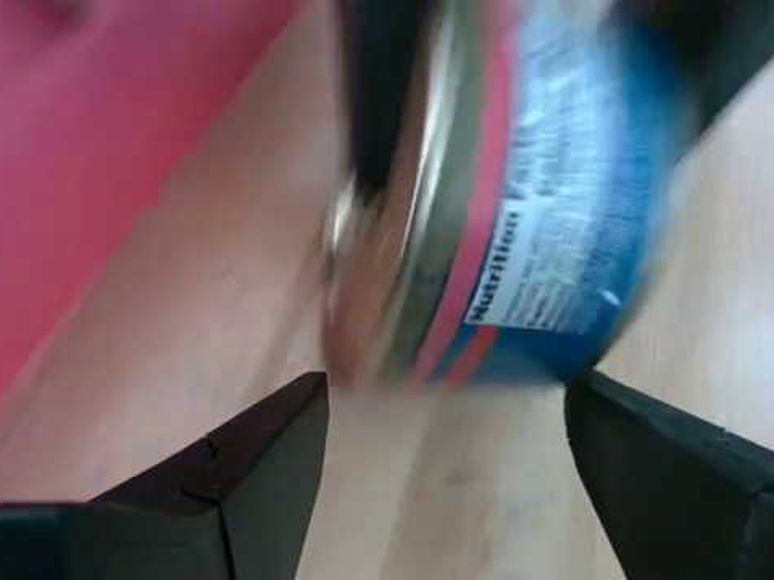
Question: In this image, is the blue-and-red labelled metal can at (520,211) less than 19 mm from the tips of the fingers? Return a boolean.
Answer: false

